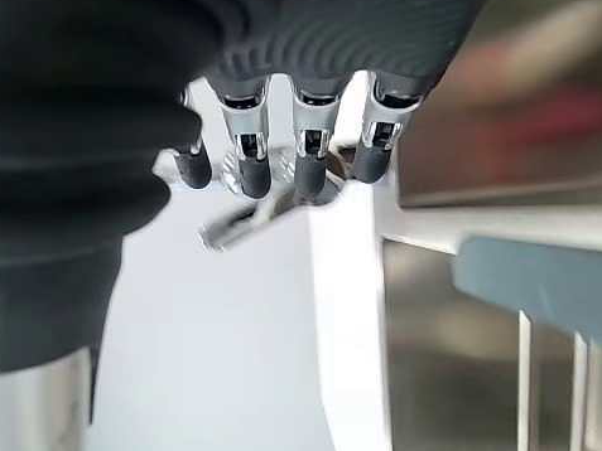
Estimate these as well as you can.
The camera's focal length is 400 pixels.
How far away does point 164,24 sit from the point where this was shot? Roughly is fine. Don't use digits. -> Five centimetres
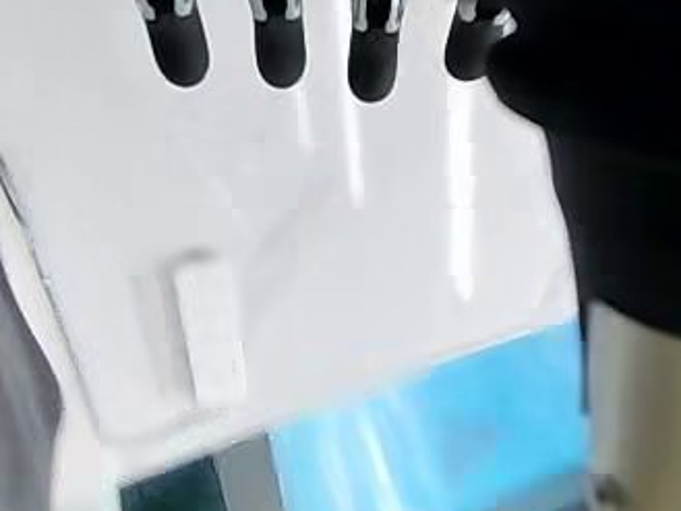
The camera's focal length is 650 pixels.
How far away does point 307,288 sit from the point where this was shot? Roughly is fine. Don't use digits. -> Ninety-five centimetres
